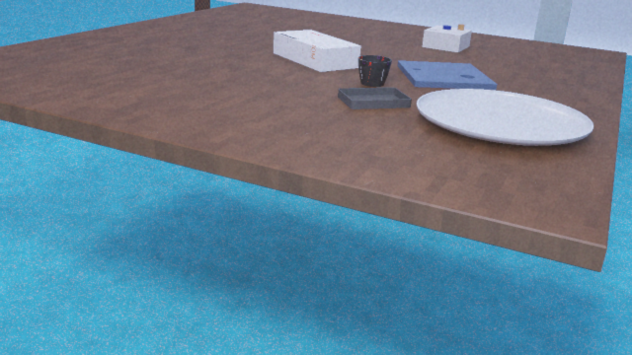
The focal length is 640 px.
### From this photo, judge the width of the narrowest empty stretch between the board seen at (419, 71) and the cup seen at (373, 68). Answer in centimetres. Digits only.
5.0

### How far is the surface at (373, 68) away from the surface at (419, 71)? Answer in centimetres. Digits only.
14.2

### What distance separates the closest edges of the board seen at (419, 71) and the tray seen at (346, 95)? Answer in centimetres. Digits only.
8.2

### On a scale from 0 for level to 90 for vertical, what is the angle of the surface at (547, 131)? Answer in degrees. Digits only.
0

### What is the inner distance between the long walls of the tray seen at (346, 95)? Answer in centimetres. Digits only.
7.0

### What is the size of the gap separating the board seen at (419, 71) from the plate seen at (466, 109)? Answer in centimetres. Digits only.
7.9

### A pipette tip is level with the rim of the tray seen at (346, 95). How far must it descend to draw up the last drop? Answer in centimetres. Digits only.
1.2

